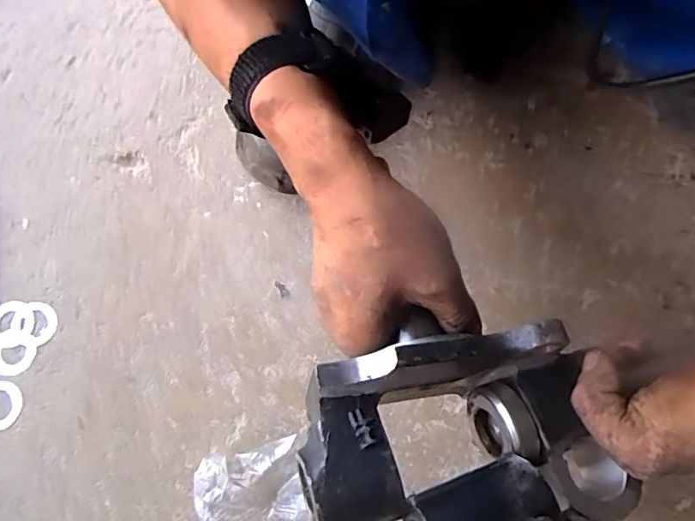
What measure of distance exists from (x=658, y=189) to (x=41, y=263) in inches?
22.54

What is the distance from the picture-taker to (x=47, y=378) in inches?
17.38

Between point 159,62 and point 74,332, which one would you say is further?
point 159,62

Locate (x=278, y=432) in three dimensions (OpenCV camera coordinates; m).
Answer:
(-0.059, 0.145, 0.427)

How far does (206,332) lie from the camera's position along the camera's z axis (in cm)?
45.0

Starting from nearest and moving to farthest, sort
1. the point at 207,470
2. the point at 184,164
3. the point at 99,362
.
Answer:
the point at 207,470, the point at 99,362, the point at 184,164

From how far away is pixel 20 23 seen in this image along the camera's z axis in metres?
0.54

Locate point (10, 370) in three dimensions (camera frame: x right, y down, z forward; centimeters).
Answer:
(-29.4, 9.6, 44.3)

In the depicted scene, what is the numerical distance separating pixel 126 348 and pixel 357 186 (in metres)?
0.30

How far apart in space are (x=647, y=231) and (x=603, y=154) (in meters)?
0.08

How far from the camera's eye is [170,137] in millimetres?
499

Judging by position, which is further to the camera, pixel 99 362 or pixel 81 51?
pixel 81 51

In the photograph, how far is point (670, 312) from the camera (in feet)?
1.45

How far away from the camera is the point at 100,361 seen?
44.6 centimetres

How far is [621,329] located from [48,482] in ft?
1.64

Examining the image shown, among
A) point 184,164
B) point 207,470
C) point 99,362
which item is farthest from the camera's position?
point 184,164

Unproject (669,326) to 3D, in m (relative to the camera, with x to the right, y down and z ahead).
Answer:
(0.279, 0.057, 0.438)

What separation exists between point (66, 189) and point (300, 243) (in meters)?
0.23

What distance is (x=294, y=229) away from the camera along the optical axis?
0.47 m

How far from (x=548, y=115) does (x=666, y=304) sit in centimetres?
20.4

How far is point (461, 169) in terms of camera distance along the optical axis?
19.18 inches

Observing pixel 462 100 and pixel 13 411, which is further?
pixel 462 100

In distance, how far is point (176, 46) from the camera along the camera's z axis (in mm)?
523
